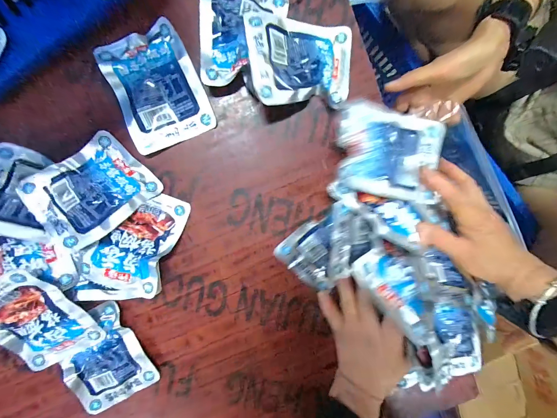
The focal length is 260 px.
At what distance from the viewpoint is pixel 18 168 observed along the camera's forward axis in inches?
11.81

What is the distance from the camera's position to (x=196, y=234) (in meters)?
0.34

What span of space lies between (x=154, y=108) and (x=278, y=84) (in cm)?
15.0

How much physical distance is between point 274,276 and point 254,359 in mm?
127

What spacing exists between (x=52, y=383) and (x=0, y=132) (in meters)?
0.36

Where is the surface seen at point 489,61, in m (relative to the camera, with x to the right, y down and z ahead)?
(0.241, -0.169, 0.303)

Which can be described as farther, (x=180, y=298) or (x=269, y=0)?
(x=180, y=298)

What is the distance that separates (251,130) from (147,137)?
0.404 feet

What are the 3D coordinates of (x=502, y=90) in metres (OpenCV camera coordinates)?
(0.418, -0.221, 0.494)

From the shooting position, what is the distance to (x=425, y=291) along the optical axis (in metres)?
0.27

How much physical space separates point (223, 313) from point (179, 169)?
0.20 m

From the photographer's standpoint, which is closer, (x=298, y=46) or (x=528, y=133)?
(x=298, y=46)

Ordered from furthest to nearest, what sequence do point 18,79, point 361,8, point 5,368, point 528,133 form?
point 528,133 > point 361,8 > point 5,368 > point 18,79

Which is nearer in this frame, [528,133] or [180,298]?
[180,298]

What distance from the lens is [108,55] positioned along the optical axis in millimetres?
300

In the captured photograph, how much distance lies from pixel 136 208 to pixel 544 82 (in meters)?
0.67

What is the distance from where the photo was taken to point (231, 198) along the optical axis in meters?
0.34

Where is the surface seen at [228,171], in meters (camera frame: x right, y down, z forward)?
(-0.063, -0.048, 0.332)

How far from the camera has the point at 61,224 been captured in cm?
30.1

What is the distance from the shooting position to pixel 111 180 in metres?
0.30

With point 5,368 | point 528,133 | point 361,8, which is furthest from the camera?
point 528,133

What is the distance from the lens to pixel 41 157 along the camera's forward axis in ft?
1.01

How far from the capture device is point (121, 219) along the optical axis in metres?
0.32
